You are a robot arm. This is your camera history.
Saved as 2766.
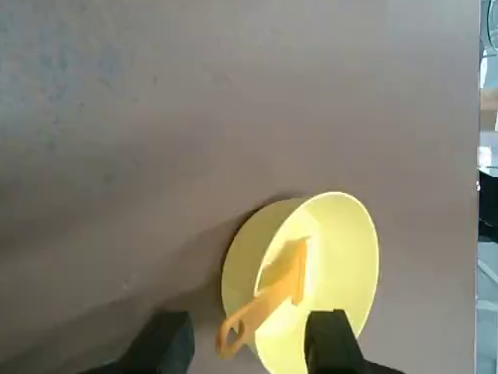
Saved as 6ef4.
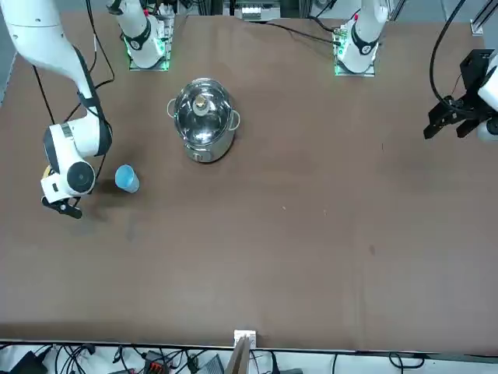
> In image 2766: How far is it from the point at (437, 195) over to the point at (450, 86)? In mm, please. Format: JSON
{"answer_mm": 123}
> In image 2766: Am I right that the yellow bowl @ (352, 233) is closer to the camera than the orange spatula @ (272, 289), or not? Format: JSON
{"answer": false}
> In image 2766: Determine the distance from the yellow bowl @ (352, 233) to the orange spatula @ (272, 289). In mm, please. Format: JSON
{"answer_mm": 87}
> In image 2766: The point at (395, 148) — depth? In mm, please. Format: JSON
{"answer_mm": 352}
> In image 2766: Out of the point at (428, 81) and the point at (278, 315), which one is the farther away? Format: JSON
{"answer": "point at (428, 81)"}
